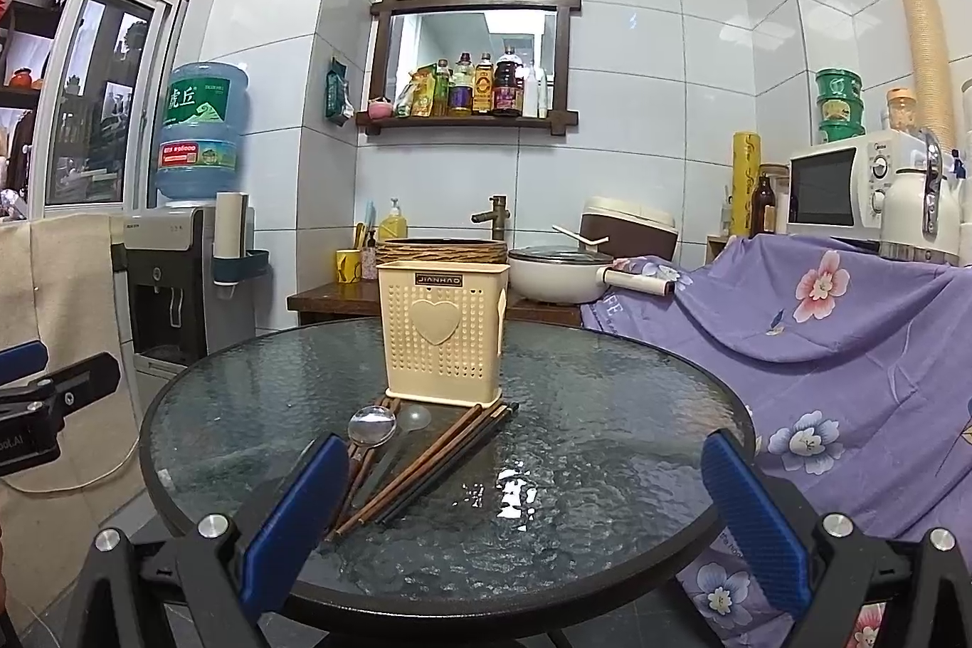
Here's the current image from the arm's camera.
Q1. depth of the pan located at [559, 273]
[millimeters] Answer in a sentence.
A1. In camera coordinates, the pan located at [559, 273] has a depth of 1080 mm.

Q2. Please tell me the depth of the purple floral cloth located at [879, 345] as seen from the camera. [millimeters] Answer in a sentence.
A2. From the viewpoint of this photo, the purple floral cloth located at [879, 345] is 555 mm away.

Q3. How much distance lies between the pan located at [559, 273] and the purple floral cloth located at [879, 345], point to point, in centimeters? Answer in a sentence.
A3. In the real scene, the pan located at [559, 273] and the purple floral cloth located at [879, 345] are separated by 74.7 cm, point to point.

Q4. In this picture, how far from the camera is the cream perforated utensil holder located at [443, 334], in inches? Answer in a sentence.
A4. From where the picture was taken, the cream perforated utensil holder located at [443, 334] is about 18.9 in away.

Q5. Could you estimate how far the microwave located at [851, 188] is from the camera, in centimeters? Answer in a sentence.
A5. In this image, the depth of the microwave located at [851, 188] is roughly 75.8 cm.

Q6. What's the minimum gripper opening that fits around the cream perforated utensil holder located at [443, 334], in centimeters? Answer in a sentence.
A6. The span of the cream perforated utensil holder located at [443, 334] from edge to edge is 13.8 cm.

